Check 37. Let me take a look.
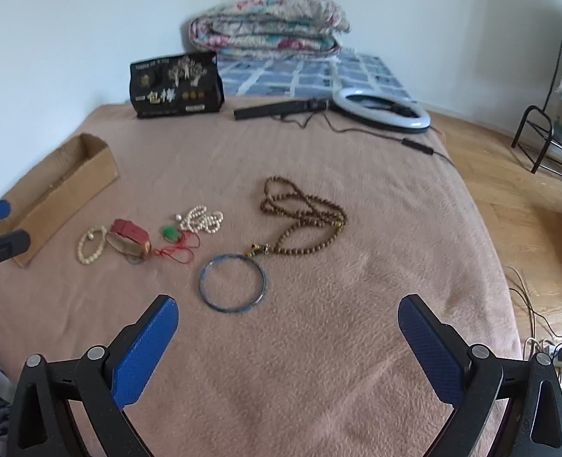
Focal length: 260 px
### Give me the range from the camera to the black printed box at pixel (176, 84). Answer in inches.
Roughly 20.0 inches

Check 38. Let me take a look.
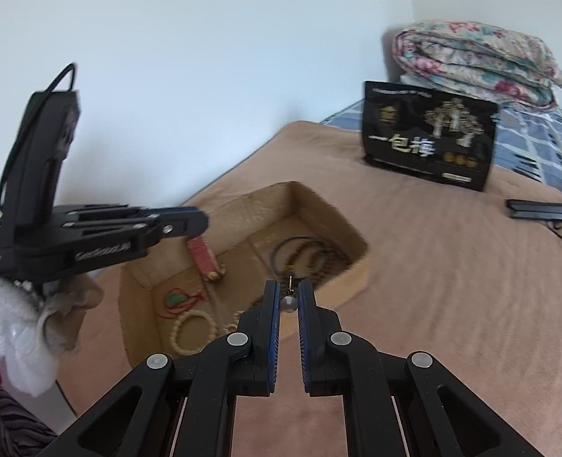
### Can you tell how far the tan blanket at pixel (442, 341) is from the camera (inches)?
Roughly 8.0 inches

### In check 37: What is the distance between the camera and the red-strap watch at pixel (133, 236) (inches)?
Roughly 9.9 inches

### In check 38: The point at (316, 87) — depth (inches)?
Roughly 25.4 inches

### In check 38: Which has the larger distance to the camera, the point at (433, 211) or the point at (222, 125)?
The point at (222, 125)

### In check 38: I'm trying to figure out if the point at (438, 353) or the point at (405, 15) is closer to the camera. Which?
The point at (438, 353)

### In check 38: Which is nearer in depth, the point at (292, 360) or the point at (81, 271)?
The point at (81, 271)

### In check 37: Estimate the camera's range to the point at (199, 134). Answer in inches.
Roughly 19.0 inches

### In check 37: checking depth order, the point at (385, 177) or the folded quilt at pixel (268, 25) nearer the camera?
The point at (385, 177)

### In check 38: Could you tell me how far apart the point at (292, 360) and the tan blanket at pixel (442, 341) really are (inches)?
Roughly 5.9 inches

